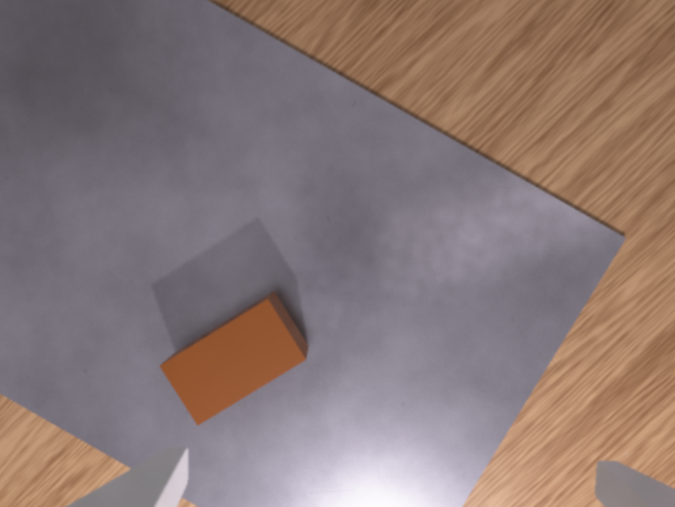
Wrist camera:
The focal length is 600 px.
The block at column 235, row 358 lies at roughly 309 millimetres from the camera.
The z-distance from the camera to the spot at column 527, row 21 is 332 millimetres.
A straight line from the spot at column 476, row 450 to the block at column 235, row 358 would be 148 millimetres long.
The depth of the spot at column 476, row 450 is 345 millimetres.
